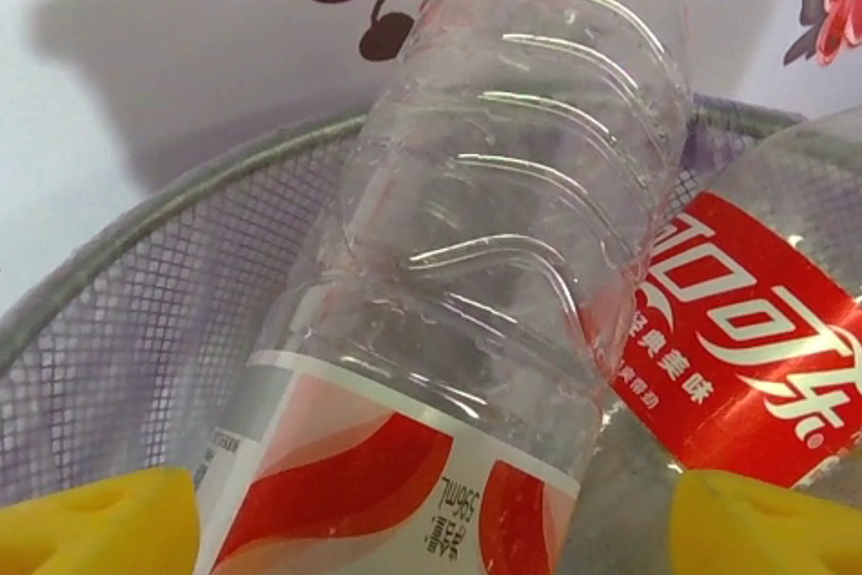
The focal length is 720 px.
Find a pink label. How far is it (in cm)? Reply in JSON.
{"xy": [394, 537], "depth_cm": 10.3}
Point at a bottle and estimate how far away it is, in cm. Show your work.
Location: (826, 278)
Opposite edges: (667, 225), (848, 447)
Size in the image = sqrt((848 - 667)^2 + (447 - 225)^2) = 286 px
Real size ≈ 5.8 cm
Depth = focal length * real size / size in the image = 720 * 5.8 / 286 = 14.6 cm
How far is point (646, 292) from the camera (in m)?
0.158
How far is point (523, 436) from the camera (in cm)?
11.7
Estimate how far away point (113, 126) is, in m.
0.236
